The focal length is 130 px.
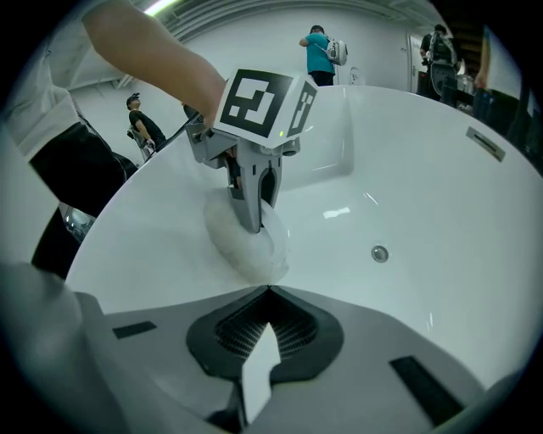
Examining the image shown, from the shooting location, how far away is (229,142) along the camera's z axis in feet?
0.367

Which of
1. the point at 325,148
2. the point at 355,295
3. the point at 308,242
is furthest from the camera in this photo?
the point at 325,148

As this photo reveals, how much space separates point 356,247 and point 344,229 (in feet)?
0.275

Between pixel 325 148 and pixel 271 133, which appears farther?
pixel 325 148

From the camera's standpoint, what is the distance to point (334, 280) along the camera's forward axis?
1.217ft

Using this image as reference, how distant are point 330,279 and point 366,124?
2.162 feet

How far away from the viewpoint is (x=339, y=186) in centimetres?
58.9

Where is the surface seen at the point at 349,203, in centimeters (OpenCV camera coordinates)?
(34.5, -7.8, 51.8)

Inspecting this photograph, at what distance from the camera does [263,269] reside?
19.5 centimetres

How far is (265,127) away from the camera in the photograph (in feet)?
0.293

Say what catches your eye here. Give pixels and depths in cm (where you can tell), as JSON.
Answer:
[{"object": "crumpled white cloth", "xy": [247, 248], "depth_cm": 18.5}, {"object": "small round metal drain fitting", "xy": [378, 252], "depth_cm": 36.7}, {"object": "glossy white oval bathtub", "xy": [424, 196]}]

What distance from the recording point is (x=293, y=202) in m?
0.613

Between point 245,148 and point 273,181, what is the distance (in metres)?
0.079

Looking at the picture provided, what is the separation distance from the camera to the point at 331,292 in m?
0.351

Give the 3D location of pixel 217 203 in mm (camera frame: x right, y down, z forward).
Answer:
(-76, -25, 173)

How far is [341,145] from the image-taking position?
583 millimetres

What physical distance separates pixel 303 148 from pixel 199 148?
0.623 metres

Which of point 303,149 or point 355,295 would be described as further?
point 303,149
